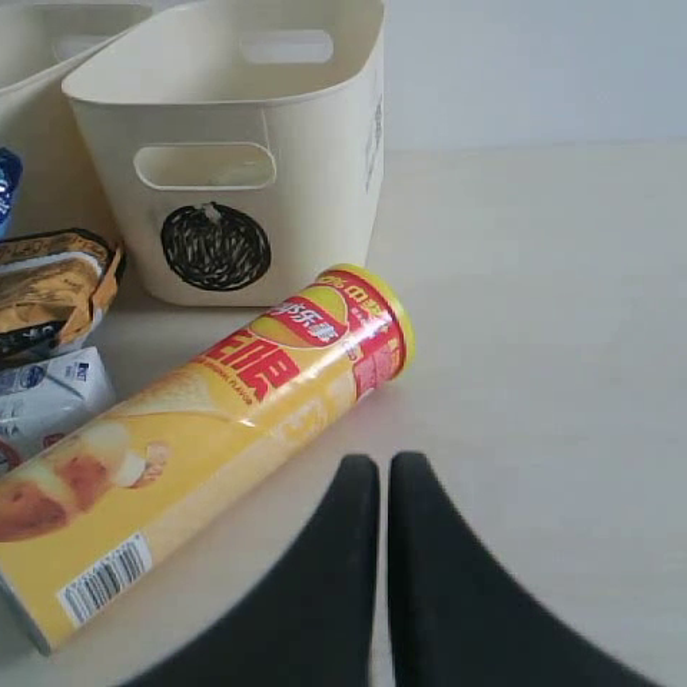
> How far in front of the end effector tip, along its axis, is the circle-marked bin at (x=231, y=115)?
About 284 millimetres.
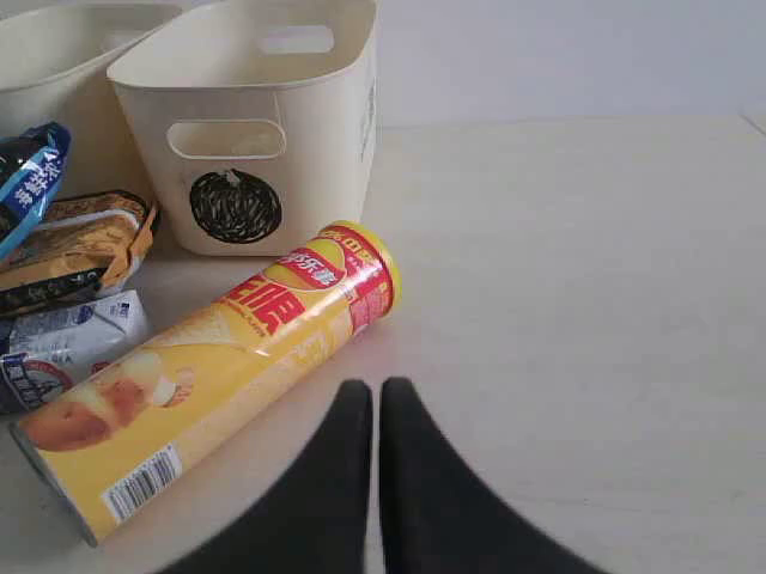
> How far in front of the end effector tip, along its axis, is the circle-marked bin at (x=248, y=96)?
About 284 millimetres.
